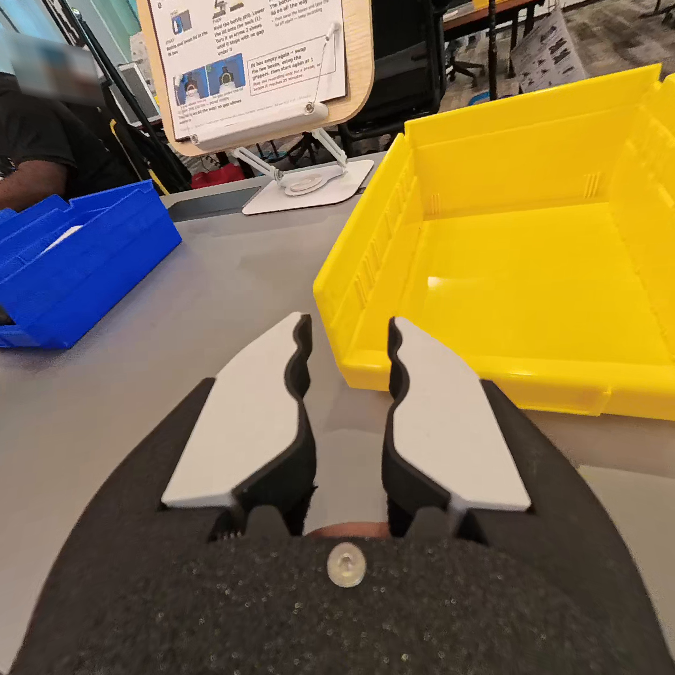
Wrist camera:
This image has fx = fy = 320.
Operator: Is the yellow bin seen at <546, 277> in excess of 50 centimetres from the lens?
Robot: No.
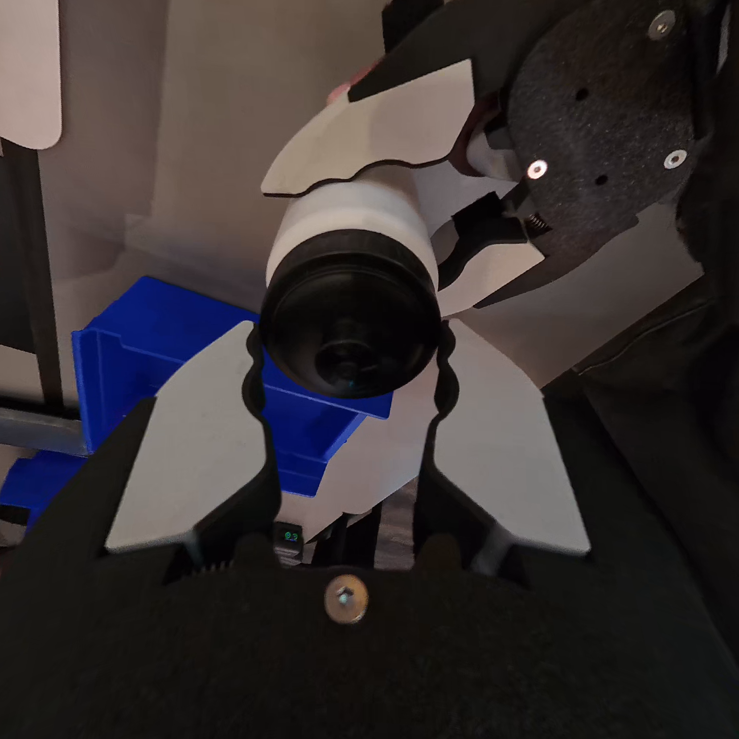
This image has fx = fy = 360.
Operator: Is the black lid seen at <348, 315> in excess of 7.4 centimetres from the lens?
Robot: Yes.
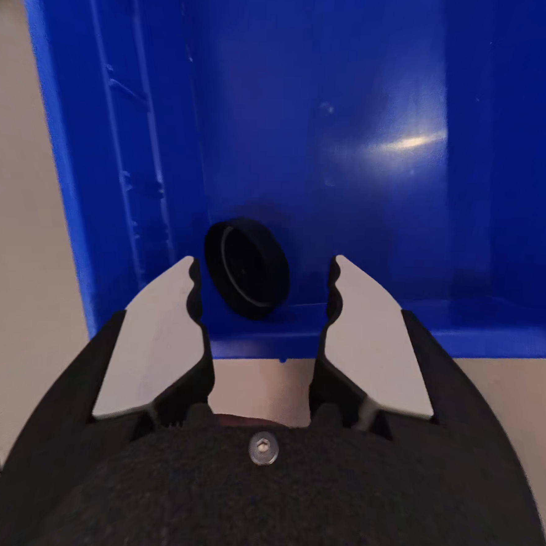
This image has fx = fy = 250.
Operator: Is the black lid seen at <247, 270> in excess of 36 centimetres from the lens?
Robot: No.
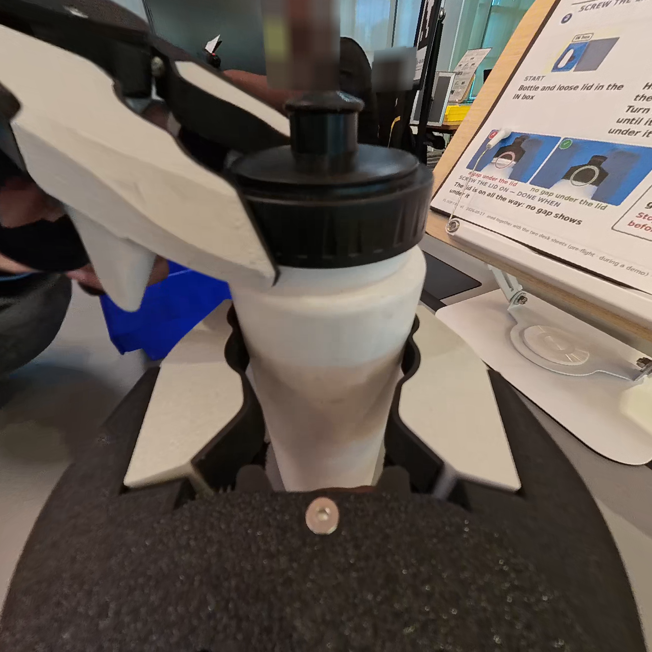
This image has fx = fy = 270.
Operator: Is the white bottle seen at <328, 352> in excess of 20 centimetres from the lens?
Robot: No.
